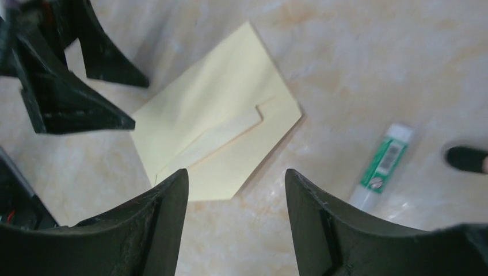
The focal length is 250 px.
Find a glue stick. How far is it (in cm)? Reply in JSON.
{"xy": [365, 198], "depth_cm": 22.8}
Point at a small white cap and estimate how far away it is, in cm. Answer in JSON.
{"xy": [400, 132], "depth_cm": 21.8}
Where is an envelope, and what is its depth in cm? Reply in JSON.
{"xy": [212, 123], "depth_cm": 29.9}
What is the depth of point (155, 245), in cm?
8.6
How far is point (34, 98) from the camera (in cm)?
21.2
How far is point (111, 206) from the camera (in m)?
0.368
